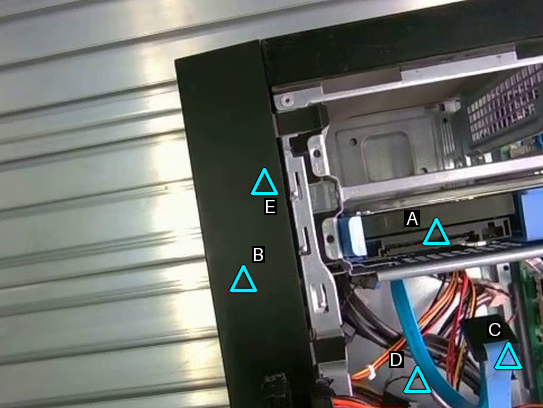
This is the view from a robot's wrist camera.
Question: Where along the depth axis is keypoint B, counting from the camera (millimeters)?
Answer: 176 millimetres

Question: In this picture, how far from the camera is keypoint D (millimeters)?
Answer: 329 millimetres

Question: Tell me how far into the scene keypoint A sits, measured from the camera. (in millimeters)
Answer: 191 millimetres

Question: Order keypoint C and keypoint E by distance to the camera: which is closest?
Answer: Keypoint C

